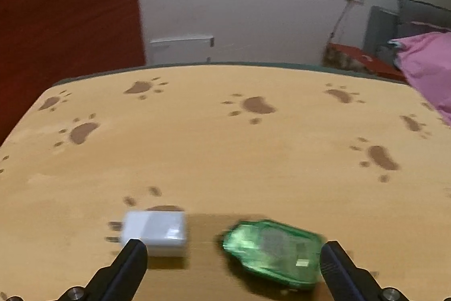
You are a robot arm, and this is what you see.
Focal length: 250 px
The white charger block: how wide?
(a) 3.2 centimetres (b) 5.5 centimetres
(a)
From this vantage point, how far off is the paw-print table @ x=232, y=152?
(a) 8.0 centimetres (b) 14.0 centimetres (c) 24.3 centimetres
(c)
